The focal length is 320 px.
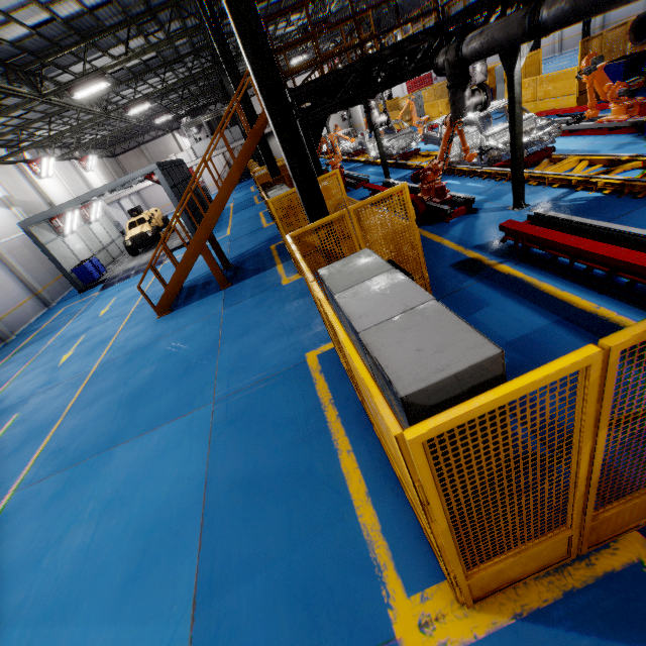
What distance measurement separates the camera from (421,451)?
4.89ft

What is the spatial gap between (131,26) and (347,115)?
58.0 ft

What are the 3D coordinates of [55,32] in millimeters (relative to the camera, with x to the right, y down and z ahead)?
(-9762, -10571, 11766)

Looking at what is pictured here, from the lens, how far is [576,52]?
88.3 feet

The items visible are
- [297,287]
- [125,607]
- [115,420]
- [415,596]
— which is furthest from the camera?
[297,287]

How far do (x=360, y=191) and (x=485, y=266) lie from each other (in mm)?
10138

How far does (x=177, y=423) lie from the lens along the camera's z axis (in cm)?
588

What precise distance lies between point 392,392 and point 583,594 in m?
2.31

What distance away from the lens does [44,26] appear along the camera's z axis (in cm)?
1117

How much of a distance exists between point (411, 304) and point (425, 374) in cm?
72

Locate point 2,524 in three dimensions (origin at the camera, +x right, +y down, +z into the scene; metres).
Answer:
(-5.33, 3.35, 5.37)

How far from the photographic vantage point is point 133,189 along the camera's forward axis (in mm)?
31453

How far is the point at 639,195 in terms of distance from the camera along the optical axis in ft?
20.9

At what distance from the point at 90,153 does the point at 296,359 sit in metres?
39.6

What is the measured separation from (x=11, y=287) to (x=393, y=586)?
23.1 m

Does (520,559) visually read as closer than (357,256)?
Yes

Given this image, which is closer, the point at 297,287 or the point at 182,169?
the point at 297,287

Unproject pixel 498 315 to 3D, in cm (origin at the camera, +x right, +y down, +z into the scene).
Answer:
(280, -12, 516)

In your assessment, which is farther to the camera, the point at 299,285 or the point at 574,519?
the point at 299,285

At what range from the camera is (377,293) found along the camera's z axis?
2.65m

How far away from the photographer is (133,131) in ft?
119

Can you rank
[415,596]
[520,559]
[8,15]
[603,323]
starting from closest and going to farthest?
[520,559] < [415,596] < [603,323] < [8,15]

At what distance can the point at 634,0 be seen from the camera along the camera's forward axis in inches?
155
